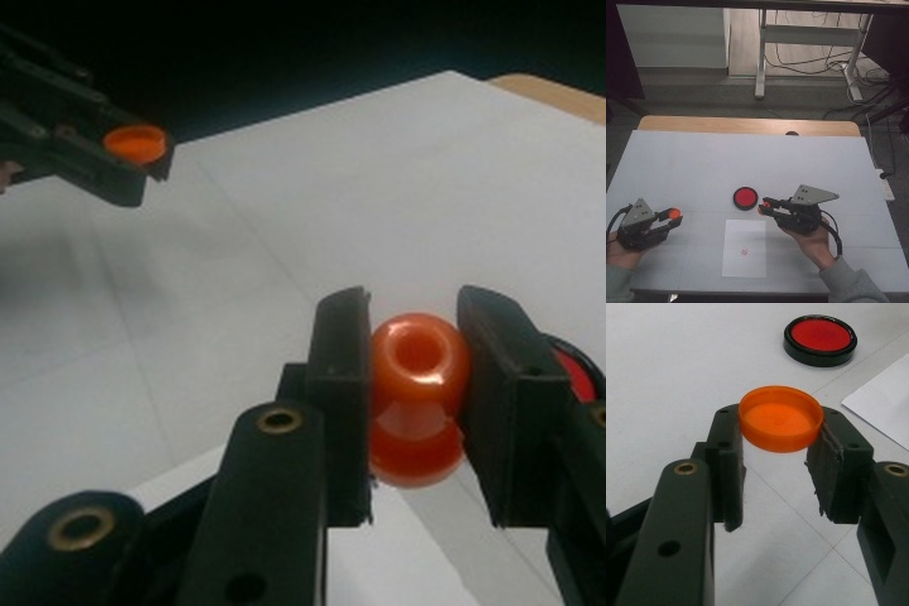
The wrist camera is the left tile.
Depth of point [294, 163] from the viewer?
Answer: 44.0 centimeters
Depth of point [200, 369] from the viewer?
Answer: 27.1 centimeters
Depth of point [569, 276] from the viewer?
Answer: 28.1 centimeters
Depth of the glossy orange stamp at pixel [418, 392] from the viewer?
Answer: 8.7 centimeters
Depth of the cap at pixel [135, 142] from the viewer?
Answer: 26.3 centimeters
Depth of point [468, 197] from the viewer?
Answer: 36.1 centimeters
